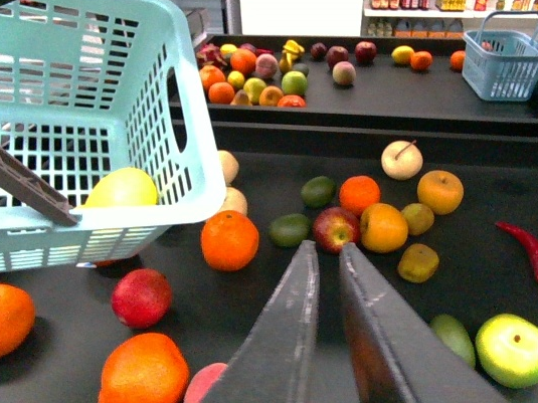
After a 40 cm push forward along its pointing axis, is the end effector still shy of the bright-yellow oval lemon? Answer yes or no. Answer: no
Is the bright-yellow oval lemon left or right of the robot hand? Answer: left
